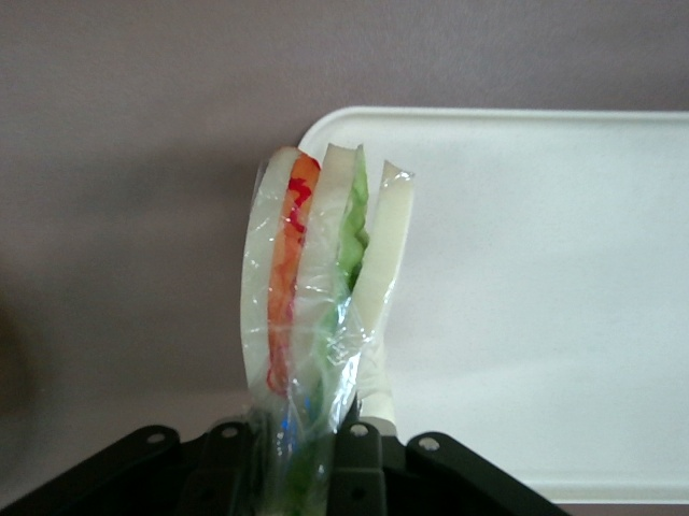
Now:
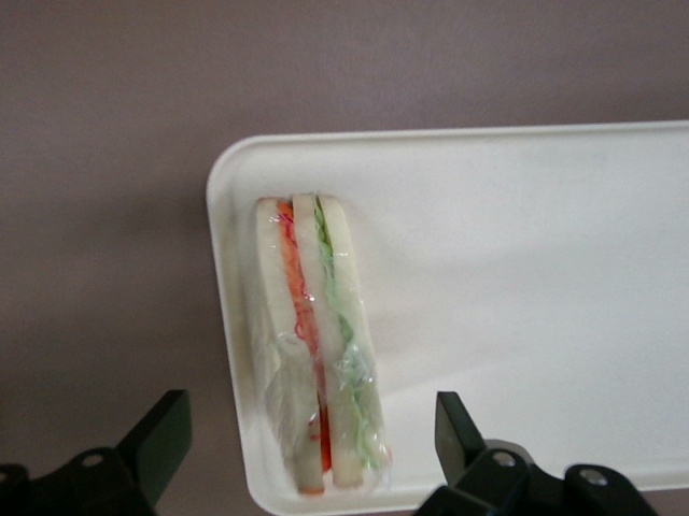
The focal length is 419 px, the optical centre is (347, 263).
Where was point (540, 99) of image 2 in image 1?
[668, 80]
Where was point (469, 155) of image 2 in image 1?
[577, 140]
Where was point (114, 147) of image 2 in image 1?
[197, 110]
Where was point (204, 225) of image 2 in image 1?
hidden
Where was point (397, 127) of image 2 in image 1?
[503, 105]
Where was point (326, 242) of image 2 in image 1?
moved
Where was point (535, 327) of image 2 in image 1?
[619, 328]
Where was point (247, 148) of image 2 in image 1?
[341, 119]
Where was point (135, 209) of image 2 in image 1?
[213, 177]
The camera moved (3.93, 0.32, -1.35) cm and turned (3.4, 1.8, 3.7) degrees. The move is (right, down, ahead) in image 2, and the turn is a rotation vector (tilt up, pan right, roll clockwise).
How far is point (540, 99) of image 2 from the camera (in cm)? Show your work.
Same point in image 1: (668, 80)
Lens distortion: small
Without the rotation = (668, 80) rotated by (-3.4, -1.8, -3.7) degrees = (629, 94)
Disparity in x = 629 - 540 = 89 px
Pixels from centre = 629 - 347 = 282 px
Depth = (focal length * move right - pixels from centre * move ahead) / disparity = (419 * 3.93 - 282 * (-1.35)) / 89 = (1646.67 - (-380.7)) / 89 = 2027.37 / 89 = 22.8 cm
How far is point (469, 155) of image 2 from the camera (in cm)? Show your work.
Same point in image 1: (577, 140)
Lens distortion: small
Without the rotation = (577, 140) rotated by (-3.4, -1.8, -3.7) degrees = (549, 155)
Disparity in x = 549 - 469 = 80 px
Pixels from centre = 549 - 347 = 202 px
Depth = (focal length * move right - pixels from centre * move ahead) / disparity = (419 * 3.93 - 202 * (-1.35)) / 80 = (1646.67 - (-272.7)) / 80 = 1919.37 / 80 = 24.0 cm
